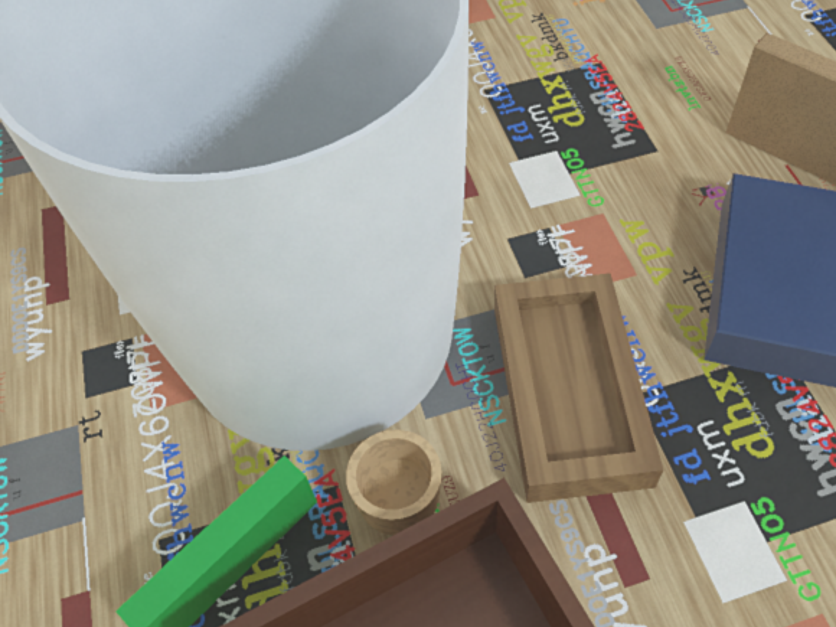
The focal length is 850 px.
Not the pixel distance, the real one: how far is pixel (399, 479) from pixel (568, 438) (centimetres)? 6 cm
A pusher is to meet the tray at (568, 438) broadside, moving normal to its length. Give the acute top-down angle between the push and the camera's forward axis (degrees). 85°
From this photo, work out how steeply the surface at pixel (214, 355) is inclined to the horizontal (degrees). 87°
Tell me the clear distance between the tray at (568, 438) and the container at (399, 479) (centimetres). 3 cm
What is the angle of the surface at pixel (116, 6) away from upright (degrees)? 2°
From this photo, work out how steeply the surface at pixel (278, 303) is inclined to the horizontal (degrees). 88°
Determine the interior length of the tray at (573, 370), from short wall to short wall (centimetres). 7 cm
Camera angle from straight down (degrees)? 34°
